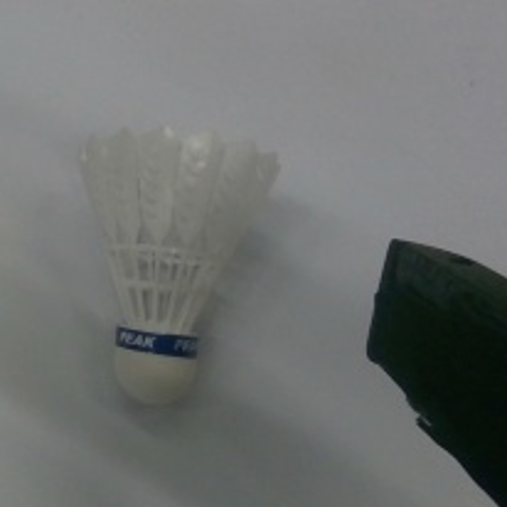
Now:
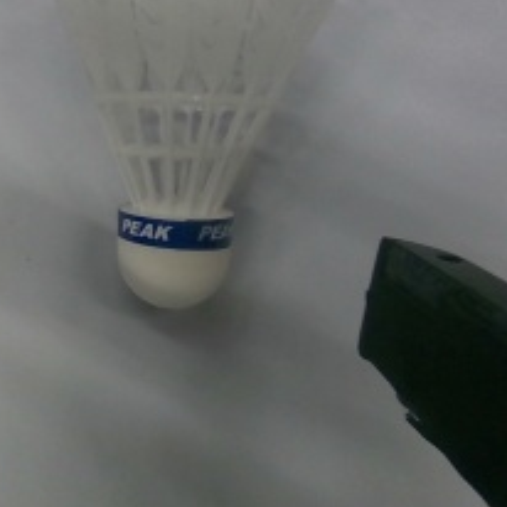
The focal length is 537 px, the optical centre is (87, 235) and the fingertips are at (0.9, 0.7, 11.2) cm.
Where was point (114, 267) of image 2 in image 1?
[110, 371]
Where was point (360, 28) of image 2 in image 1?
[289, 218]
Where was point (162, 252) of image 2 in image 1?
[148, 356]
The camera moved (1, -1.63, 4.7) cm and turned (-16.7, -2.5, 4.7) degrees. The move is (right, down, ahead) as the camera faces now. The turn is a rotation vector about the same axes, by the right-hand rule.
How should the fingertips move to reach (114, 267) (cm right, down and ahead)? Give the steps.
Same point in image 1: (110, 371)
Lens distortion: small
With the camera's turn undone = (110, 371) rotated by (16.7, 2.5, -4.7) degrees = (137, 209)
Parallax in y = 209 - 267 = -58 px
Pixels from centre = 209 - 235 = -26 px
Depth = (focal length · move down - pixels from centre · move ahead) / parallax = (537 · (-1.63) - (-26) · 4.7) / (-58) = (-875.31 - (-122.2)) / (-58) = -753.11 / (-58) = 13.0 cm
Right of the camera = (x - centre x) · depth / focal length = (114 - 87) · 13.0 / 537 = 0.7 cm
Down from the camera = (y - centre y) · depth / focal length = (267 - 235) · 13.0 / 537 = 0.8 cm
From the fingertips = (right, down, depth) - fingertips = (0.7, 0.8, 13.0) - (0.9, 0.7, 11.2) = (-0.2, 0.1, 1.8) cm
Would closing now pinch that exact spot? no
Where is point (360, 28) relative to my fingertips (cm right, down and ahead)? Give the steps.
Same point in image 1: (289, 218)
Lens distortion: small
With the camera's turn undone = (289, 218) rotated by (16.7, 2.5, -4.7) degrees = (320, 34)
Parallax in x = 320 - 360 = -40 px
Pixels from centre = 320 - 87 = 233 px
Depth = (focal length · move right - pixels from centre · move ahead) / parallax = (537 · 1 - 233 · 4.7) / (-40) = (537 - 1095.1) / (-40) = -558.1 / (-40) = 14.0 cm
Right of the camera = (x - centre x) · depth / focal length = (360 - 87) · 14.0 / 537 = 7.1 cm
Down from the camera = (y - centre y) · depth / focal length = (28 - 235) · 14.0 / 537 = -5.4 cm
From the fingertips = (right, down, depth) - fingertips = (7.1, -5.4, 14.0) - (0.9, 0.7, 11.2) = (6.2, -6.1, 2.8) cm
Would closing now pinch that exact spot? no
